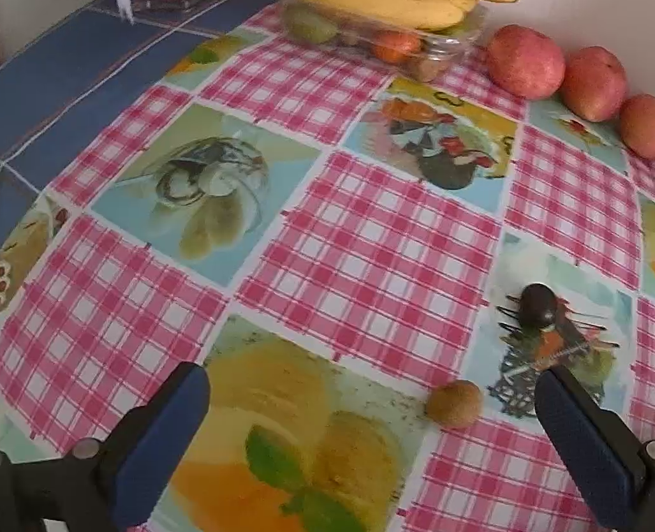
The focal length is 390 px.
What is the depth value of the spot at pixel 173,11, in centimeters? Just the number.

35.6

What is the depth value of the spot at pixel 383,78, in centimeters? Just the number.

30.6

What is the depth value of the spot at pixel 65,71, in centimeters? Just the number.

29.5

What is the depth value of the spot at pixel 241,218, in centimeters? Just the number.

22.7

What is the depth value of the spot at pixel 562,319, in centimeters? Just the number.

21.0

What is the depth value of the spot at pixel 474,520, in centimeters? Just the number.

15.3

